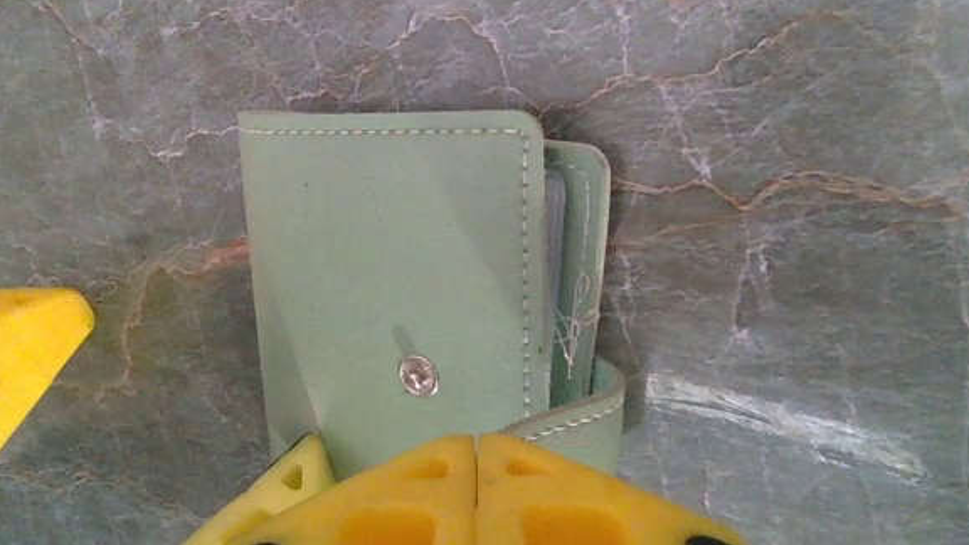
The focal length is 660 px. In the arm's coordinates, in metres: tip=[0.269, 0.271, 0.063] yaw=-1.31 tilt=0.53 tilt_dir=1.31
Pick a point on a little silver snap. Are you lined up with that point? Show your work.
Little silver snap: pixel (419, 374)
Where the gripper would land: (557, 375)
Gap right in the picture: about -0.028 m
Gap up in the picture: about -0.004 m
Picture right, in the arm's axes = (cos(yaw), sin(yaw)) = (cos(-1.31), sin(-1.31)) = (0.258, -0.966)
Picture up, in the arm's axes = (-sin(yaw), cos(yaw)) = (0.966, 0.258)
Move = gap right * picture right + gap up * picture up = -0.028 * (0.258, -0.966) + (-0.004) * (0.966, 0.258) = (-0.011, 0.026) m
New position = tip + move = (0.269, 0.271) + (-0.011, 0.026) = (0.258, 0.297) m
Distance to move = sqrt((-0.011)^2 + 0.026^2) = 0.028 m
Lined up (within 0.02 m)? 0.028 >= 0.02, so no
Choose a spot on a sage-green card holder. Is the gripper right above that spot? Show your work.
Sage-green card holder: pixel (396, 222)
Where the gripper would land: (557, 375)
Gap right in the picture: about -0.031 m
Gap up in the picture: about 0.027 m
Picture right, in the arm's axes = (cos(yaw), sin(yaw)) = (cos(-1.31), sin(-1.31)) = (0.258, -0.966)
Picture up, in the arm's axes = (-sin(yaw), cos(yaw)) = (0.966, 0.258)
Move = gap right * picture right + gap up * picture up = -0.031 * (0.258, -0.966) + 0.027 * (0.966, 0.258) = (0.018, 0.037) m
New position = tip + move = (0.269, 0.271) + (0.018, 0.037) = (0.287, 0.308) m
Distance to move = sqrt(0.018^2 + 0.037^2) = 0.041 m
Lined up (within 0.02 m)? 0.041 >= 0.02, so no
